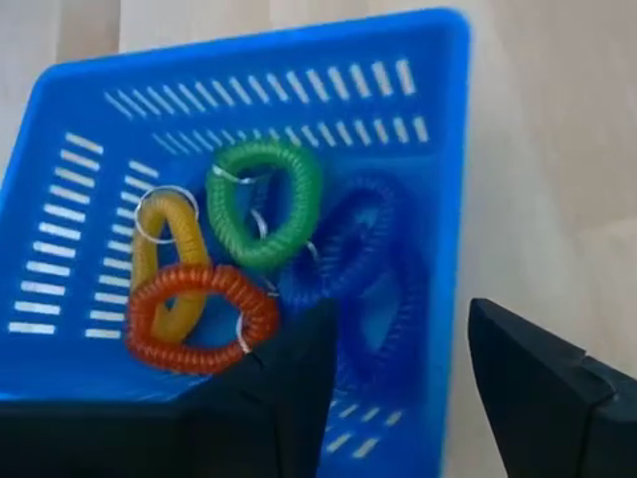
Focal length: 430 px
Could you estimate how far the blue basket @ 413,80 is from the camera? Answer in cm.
12.7 centimetres
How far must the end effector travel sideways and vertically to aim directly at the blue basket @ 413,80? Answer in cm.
right 0.5 centimetres / up 5.7 centimetres
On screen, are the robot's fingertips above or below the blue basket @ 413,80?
below
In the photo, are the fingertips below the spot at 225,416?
no
